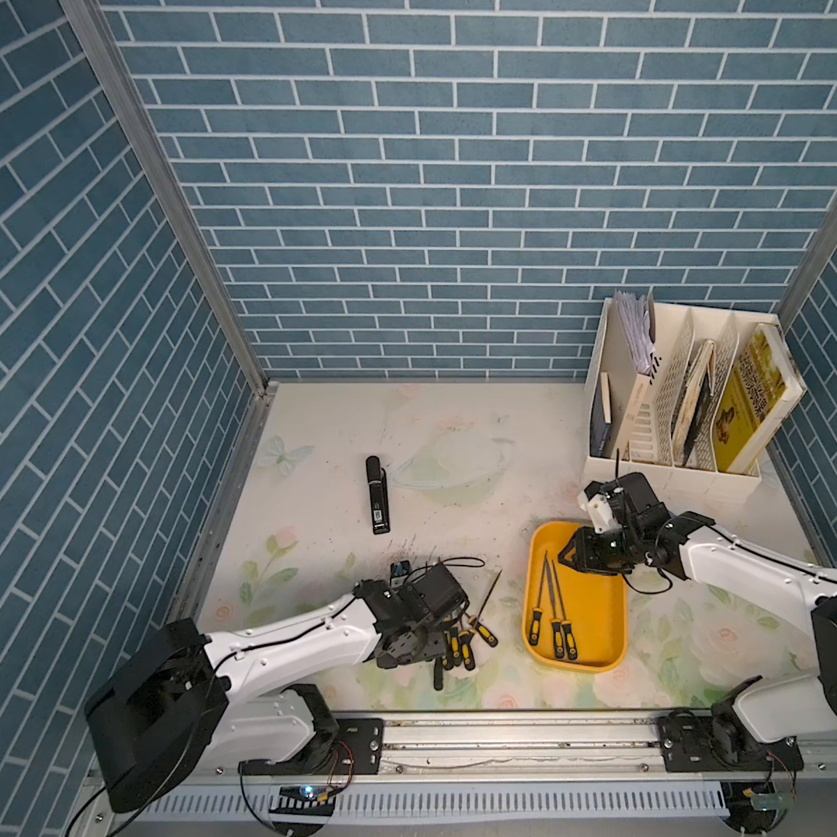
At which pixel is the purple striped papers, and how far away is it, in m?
(636, 311), 0.936 m
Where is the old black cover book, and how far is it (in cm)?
(689, 427), 103.5 cm
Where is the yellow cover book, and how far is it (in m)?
(767, 390), 0.901 m
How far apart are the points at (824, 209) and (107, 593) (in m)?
1.369
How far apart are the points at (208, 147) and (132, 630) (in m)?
0.801
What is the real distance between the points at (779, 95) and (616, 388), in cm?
52.0
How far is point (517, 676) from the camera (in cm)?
82.2
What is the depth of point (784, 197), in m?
0.934
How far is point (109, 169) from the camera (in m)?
0.780
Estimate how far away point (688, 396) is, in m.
0.948
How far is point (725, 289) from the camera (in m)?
1.078
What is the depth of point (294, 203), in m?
0.932
